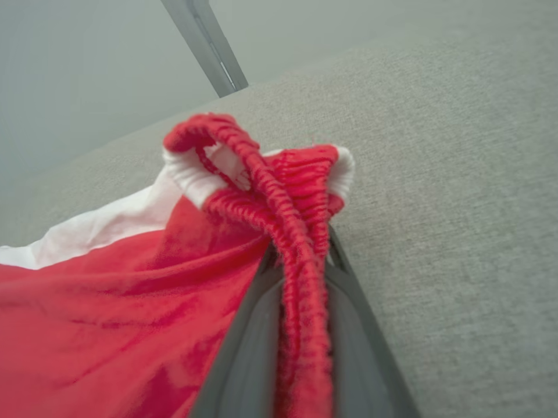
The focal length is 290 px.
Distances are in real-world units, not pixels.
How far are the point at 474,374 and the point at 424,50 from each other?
0.749ft

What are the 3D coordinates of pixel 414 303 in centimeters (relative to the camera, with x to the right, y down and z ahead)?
(5.2, 3.6, 10.6)

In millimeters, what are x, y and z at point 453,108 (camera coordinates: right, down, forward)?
(102, -59, 161)

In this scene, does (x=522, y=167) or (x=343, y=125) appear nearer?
(x=522, y=167)

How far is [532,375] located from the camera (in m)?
0.081

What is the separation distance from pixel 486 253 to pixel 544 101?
0.103 meters

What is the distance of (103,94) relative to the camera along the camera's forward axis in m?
0.634

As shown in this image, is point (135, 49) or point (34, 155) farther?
point (34, 155)

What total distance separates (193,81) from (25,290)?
0.559 metres

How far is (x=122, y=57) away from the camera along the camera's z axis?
0.576 m

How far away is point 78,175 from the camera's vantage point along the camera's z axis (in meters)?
0.319

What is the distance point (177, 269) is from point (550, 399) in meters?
0.138

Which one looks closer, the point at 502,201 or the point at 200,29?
the point at 502,201

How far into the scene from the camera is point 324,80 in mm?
246

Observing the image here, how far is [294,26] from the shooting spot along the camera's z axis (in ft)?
1.778

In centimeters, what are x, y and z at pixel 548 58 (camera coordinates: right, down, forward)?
(16.5, -9.3, 16.1)

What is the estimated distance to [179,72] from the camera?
1.973 ft

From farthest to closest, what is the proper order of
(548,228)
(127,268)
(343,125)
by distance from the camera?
(343,125)
(127,268)
(548,228)

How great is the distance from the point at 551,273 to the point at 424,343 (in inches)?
2.06

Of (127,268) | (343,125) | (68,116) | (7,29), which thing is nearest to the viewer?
(127,268)

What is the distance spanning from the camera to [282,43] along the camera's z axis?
1.850 feet

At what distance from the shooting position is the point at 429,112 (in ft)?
0.547

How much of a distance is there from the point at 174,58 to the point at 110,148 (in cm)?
33.8
